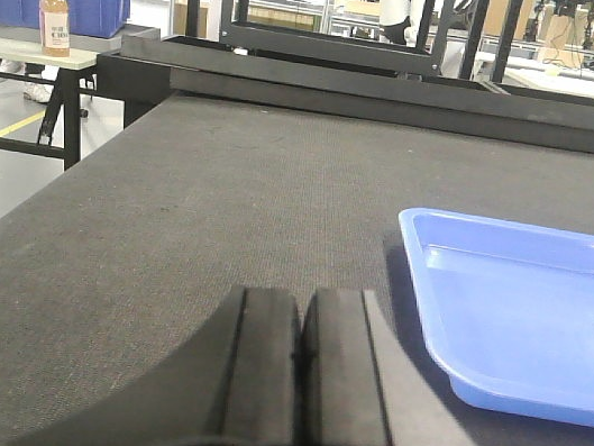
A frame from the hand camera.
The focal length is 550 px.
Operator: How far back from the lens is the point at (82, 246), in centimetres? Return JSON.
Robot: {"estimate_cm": 46}
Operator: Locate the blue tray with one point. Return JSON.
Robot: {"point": [541, 322]}
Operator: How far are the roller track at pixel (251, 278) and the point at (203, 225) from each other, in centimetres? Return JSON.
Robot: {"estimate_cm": null}
